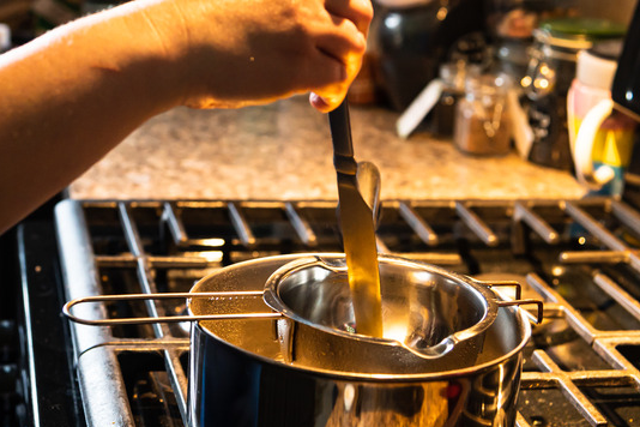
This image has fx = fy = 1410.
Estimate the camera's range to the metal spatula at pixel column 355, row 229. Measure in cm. 83.5 centimetres.
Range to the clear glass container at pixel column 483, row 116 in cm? 144.5 centimetres.
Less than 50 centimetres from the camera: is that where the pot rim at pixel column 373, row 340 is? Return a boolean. False
